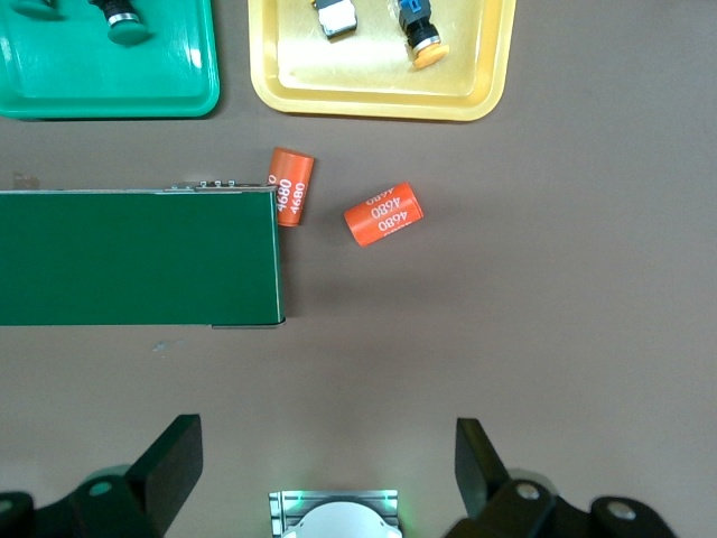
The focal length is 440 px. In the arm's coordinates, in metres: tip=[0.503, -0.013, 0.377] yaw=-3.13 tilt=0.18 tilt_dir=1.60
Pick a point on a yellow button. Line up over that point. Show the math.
Yellow button: at (420, 30)
Spot straight below the gripper: (347, 228)
Error right in the picture ≈ 0.076 m
Error up in the picture ≈ 0.208 m
Picture right, in the arm's axes = (cos(yaw), sin(yaw)) = (cos(-3.13), sin(-3.13)) = (-1.000, -0.012)
Picture up, in the arm's axes = (-sin(yaw), cos(yaw)) = (0.012, -1.000)
Move = error right × picture right + error up × picture up = 0.076 × (-1.000, -0.012) + 0.208 × (0.012, -1.000) = (-0.074, -0.209) m
New position = tip + move = (0.503, -0.013) + (-0.074, -0.209) = (0.429, -0.222) m
Distance to move = √((-0.074)² + (-0.209)²) = 0.222 m
Lined up before the move (within 0.02 m)? 0.222 ≥ 0.02, so no
